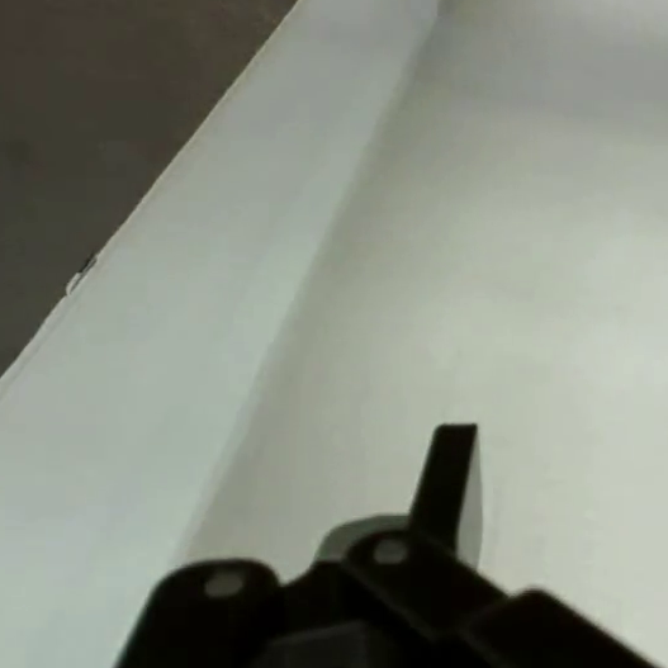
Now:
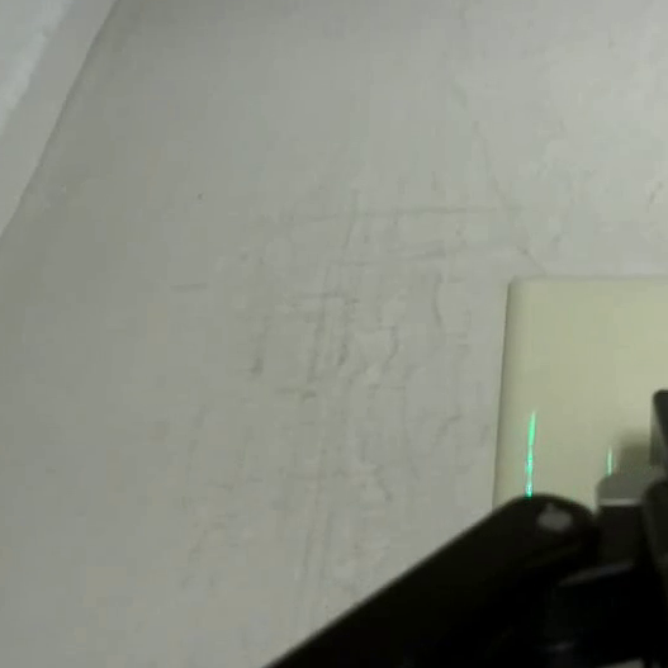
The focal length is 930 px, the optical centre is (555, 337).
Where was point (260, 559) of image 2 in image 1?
out of view
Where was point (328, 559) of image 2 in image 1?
out of view
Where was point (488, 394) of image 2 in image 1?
out of view
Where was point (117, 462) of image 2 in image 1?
out of view
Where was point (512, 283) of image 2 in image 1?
out of view
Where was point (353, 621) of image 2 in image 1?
on the gripper
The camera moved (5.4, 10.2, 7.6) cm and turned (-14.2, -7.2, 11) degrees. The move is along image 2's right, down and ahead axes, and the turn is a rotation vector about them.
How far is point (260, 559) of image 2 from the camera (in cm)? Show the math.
In image 1: out of view, so can't triangulate
Depth by eye ~ 17.5 cm
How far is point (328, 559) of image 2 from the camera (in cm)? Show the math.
In image 1: out of view, so can't triangulate
Depth by eye ~ 17.5 cm
